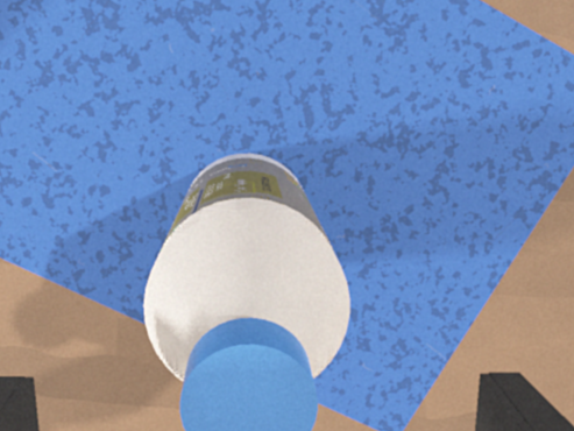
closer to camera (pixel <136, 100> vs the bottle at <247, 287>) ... the bottle at <247, 287>
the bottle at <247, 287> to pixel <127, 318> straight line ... 0.170 m
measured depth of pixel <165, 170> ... 0.271 m
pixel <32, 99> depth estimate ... 0.258 m
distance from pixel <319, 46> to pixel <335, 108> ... 0.031 m
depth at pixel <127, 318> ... 0.290 m
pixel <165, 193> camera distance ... 0.274 m
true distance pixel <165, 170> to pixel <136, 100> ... 0.037 m
